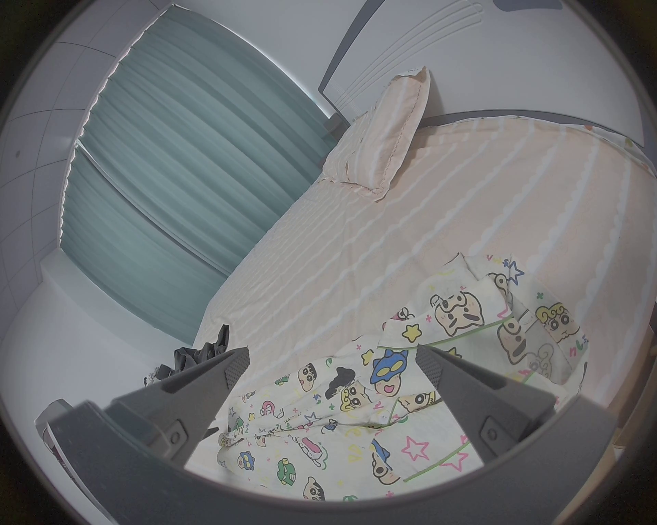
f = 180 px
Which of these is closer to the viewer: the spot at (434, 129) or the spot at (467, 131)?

spot at (467, 131)

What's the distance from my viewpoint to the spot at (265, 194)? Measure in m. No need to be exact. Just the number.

1.45

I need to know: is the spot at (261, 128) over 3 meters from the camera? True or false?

false

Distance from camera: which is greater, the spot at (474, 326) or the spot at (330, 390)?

spot at (330, 390)

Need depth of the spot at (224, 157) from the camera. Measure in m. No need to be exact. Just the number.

1.20

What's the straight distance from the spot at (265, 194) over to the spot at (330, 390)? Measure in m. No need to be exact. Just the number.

1.57

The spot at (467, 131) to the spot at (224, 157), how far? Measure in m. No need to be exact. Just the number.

1.60

